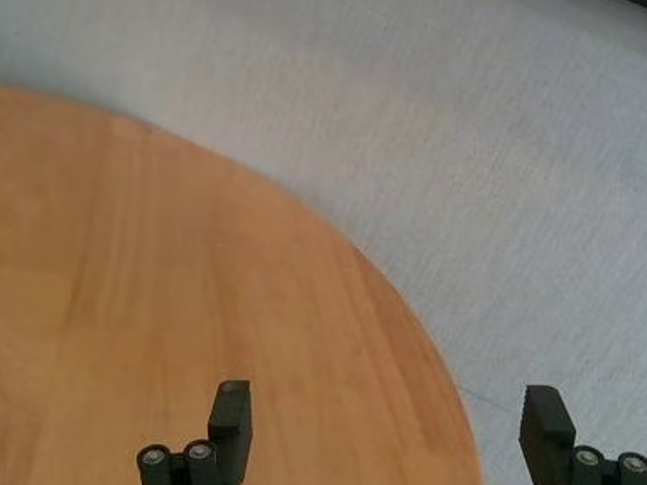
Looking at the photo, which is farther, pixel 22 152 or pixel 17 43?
pixel 17 43

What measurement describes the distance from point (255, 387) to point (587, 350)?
32.7 centimetres

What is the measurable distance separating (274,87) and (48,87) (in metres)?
0.222

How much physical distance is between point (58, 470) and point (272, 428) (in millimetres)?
103

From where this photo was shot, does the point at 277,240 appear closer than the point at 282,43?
Yes

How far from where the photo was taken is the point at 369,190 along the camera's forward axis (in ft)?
1.836

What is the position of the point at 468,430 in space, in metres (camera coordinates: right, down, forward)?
(0.084, 0.108, 0.386)

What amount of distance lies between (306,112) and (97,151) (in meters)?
0.169

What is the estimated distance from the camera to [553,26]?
46.4 cm

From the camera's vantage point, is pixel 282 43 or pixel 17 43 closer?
pixel 282 43

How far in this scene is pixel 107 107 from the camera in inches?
23.73

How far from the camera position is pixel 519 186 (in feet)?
1.707

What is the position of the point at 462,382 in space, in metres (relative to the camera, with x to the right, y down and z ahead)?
(0.127, 0.128, 0.609)

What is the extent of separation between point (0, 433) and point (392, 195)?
352mm

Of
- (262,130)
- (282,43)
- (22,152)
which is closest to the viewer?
(22,152)

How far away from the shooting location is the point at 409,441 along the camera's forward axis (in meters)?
0.363

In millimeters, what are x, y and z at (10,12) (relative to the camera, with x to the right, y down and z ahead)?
(-278, -205, 592)

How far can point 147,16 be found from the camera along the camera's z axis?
555 mm

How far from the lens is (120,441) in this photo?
306 mm

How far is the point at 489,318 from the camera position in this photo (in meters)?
0.575

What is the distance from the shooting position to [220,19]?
53.7cm

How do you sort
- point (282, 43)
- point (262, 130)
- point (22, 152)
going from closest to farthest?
1. point (22, 152)
2. point (282, 43)
3. point (262, 130)

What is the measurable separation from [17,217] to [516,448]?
471 millimetres
